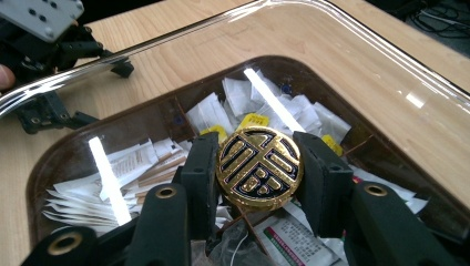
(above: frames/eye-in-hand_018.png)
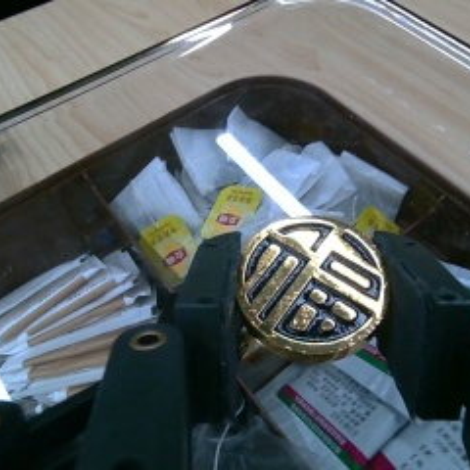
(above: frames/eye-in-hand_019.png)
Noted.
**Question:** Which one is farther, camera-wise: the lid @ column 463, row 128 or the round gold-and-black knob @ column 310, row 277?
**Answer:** lid

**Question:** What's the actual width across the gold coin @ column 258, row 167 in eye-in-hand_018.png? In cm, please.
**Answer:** 3.1

